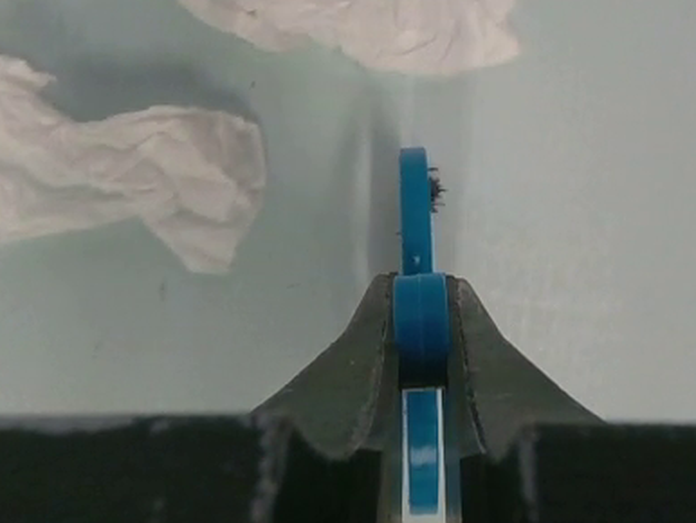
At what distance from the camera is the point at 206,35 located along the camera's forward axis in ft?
0.83

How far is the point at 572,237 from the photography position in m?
0.26

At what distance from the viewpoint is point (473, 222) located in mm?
255

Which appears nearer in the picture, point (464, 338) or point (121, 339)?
point (464, 338)

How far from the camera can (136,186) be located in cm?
25.6

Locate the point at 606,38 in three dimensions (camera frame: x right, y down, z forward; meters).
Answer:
(0.096, -0.083, 0.250)

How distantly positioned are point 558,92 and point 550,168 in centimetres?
2.8

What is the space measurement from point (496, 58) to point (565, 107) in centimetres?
3.1

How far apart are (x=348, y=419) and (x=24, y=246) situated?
0.21m

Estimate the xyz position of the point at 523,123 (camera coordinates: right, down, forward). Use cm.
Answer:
(6.5, -5.1, 25.2)

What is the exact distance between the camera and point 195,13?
25.1cm

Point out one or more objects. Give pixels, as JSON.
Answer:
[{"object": "thin blue brush", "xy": [417, 202]}]

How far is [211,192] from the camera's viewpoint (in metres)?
0.26

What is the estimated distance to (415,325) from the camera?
11.9 cm

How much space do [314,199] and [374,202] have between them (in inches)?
0.84

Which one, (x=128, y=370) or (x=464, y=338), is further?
(x=128, y=370)

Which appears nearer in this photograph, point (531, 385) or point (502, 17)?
point (531, 385)

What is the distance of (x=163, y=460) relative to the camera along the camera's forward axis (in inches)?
1.42
